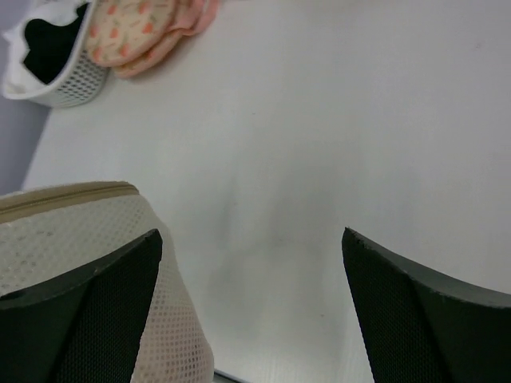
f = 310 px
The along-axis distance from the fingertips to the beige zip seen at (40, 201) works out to 2.4 cm.
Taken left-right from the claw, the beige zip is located 11.3 cm to the left.
